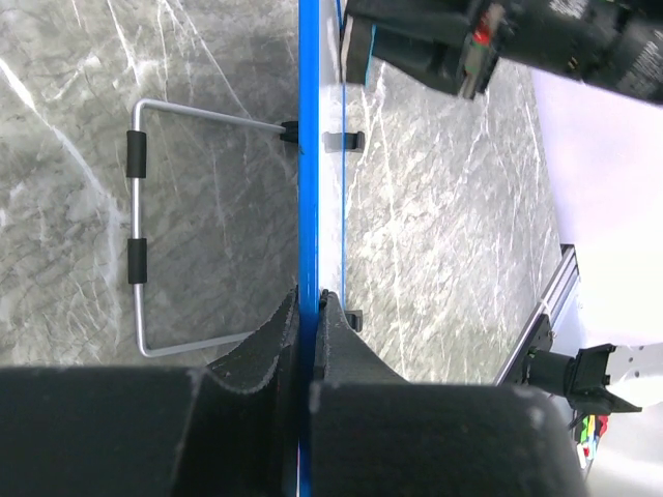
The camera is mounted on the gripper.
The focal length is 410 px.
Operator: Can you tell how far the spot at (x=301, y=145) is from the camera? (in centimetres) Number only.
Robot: 11.6
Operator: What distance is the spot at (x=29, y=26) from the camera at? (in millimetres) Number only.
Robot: 200
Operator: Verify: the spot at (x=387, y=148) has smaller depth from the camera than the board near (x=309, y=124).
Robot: No
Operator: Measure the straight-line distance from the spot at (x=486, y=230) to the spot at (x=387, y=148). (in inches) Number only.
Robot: 8.8
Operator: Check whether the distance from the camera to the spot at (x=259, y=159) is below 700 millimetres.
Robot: Yes
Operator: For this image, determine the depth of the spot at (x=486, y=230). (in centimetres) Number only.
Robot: 54.2
